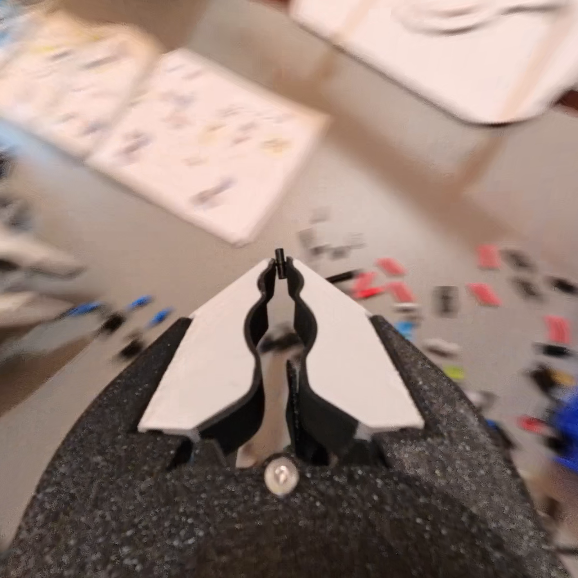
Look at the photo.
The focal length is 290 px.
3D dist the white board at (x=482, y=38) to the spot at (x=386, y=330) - 27.4 cm.
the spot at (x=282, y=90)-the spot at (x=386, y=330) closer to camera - The spot at (x=386, y=330).
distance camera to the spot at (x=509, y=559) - 4.2 cm.
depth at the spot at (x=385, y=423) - 6.4 cm.
